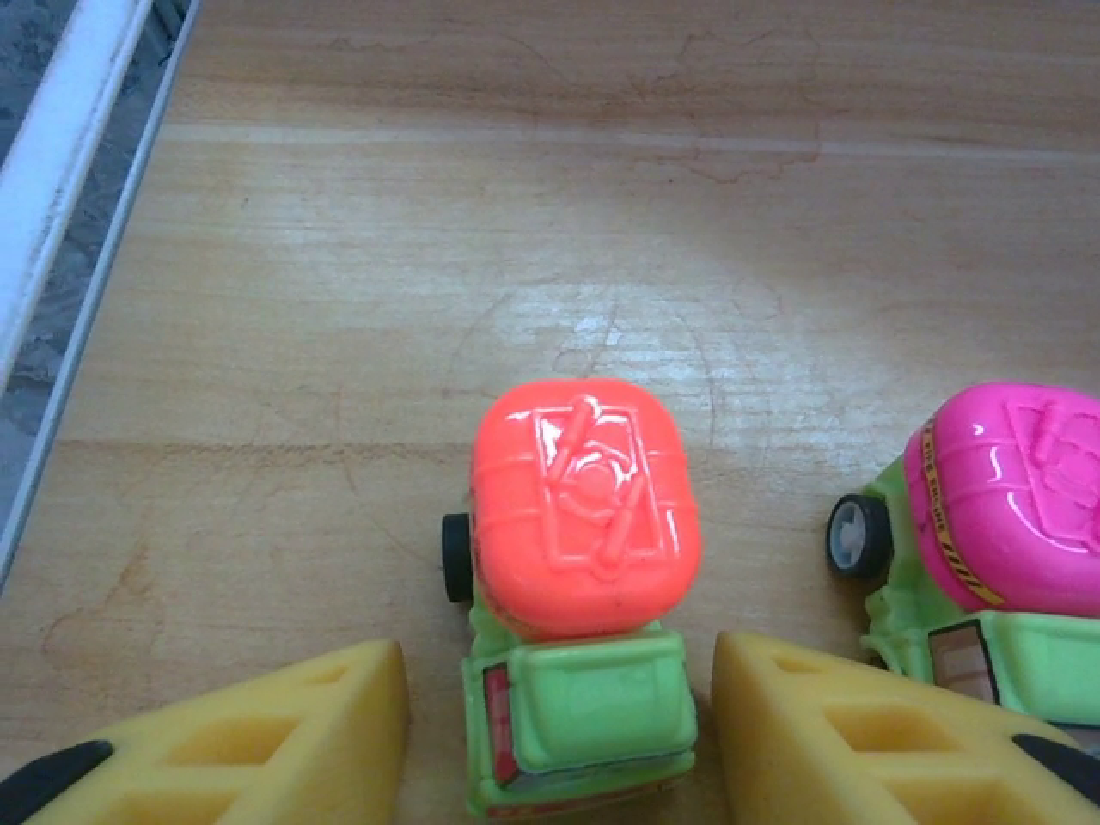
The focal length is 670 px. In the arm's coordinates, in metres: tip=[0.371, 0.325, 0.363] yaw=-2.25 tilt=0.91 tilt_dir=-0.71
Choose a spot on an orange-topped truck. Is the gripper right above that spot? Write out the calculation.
Orange-topped truck: pixel (583, 531)
Going straight down, the gripper lands at: (559, 667)
Offset right in the picture ≈ 0.003 m
Offset up in the picture ≈ 0.011 m
Picture right, in the arm's axes = (cos(yaw), sin(yaw)) = (cos(-2.25), sin(-2.25)) = (-0.628, -0.778)
Picture up, in the arm's axes = (-sin(yaw), cos(yaw)) = (0.778, -0.628)
Move = offset right · picture right + offset up · picture up = 0.003 · (-0.628, -0.778) + 0.011 · (0.778, -0.628) = (0.007, -0.009) m
New position = tip + move = (0.371, 0.325) + (0.007, -0.009) = (0.378, 0.316) m
Length of the move = √(0.007² + (-0.009)²) = 0.011 m
Lined up (within 0.02 m)? 0.011 < 0.02, so yes
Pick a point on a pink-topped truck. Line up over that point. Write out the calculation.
Pink-topped truck: pixel (1006, 523)
Going straight down, the gripper lands at: (559, 667)
Offset right in the picture ≈ 0.052 m
Offset up in the picture ≈ 0.012 m
Picture right, in the arm's axes = (cos(yaw), sin(yaw)) = (cos(-2.25), sin(-2.25)) = (-0.628, -0.778)
Picture up, in the arm's axes = (-sin(yaw), cos(yaw)) = (0.778, -0.628)
Move = offset right · picture right + offset up · picture up = 0.052 · (-0.628, -0.778) + 0.012 · (0.778, -0.628) = (-0.023, -0.048) m
New position = tip + move = (0.371, 0.325) + (-0.023, -0.048) = (0.348, 0.277) m
Length of the move = √((-0.023)² + (-0.048)²) = 0.053 m
Lined up before the move (within 0.02 m)? 0.053 ≥ 0.02, so no
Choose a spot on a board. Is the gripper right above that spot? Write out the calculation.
Board: pixel (516, 207)
Going straight down, the gripper lands at: (559, 667)
Offset right in the picture ≈ -0.006 m
Offset up in the picture ≈ 0.087 m
Picture right, in the arm's axes = (cos(yaw), sin(yaw)) = (cos(-2.25), sin(-2.25)) = (-0.628, -0.778)
Picture up, in the arm's axes = (-sin(yaw), cos(yaw)) = (0.778, -0.628)
Move = offset right · picture right + offset up · picture up = -0.006 · (-0.628, -0.778) + 0.087 · (0.778, -0.628) = (0.071, -0.050) m
New position = tip + move = (0.371, 0.325) + (0.071, -0.050) = (0.442, 0.275) m
Length of the move = √(0.071² + (-0.050)²) = 0.087 m
Lined up (within 0.02 m)? 0.087 ≥ 0.02, so no
